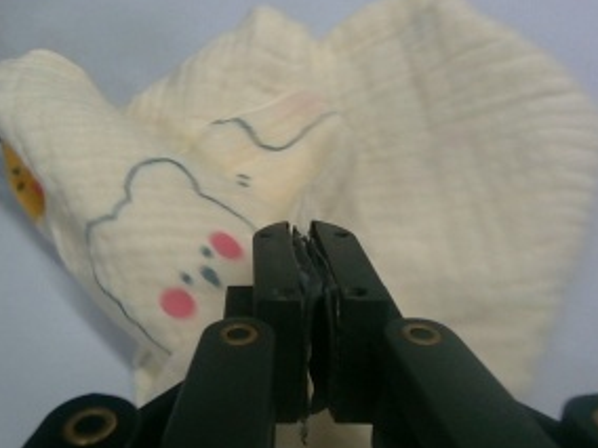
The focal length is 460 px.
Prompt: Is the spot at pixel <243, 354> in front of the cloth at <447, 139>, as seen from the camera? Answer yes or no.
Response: yes

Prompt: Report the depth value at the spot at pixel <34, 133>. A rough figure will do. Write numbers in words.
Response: one hundred twenty-three millimetres

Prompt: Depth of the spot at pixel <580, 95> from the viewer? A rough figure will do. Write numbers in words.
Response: one hundred eighty-seven millimetres

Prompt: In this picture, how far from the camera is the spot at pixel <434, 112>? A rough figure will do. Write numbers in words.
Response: one hundred eighty millimetres

